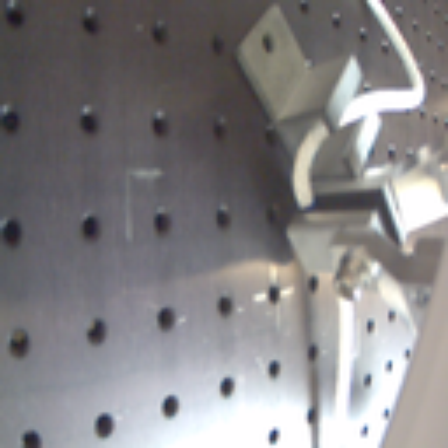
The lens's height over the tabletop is 11.2 centimetres.
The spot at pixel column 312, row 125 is 1.6 centimetres above the tabletop.
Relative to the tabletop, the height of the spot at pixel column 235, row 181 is 0.0 centimetres.
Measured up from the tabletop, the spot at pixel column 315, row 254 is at 1.6 centimetres.
